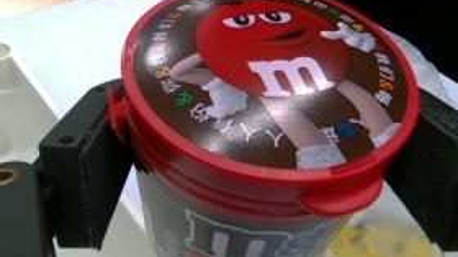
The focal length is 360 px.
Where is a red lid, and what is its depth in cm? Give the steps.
Location: (272, 89)
Edge pixels: (124, 82), (417, 114)
Apparent size = sqrt((417 - 124)^2 + (114 - 82)^2) = 295 px
True size ≈ 6.2 cm
Depth = focal length * true size / apparent size = 360 * 6.2 / 295 = 7.6 cm
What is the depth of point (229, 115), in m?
0.07
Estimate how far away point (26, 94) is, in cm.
21.0
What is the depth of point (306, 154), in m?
0.06
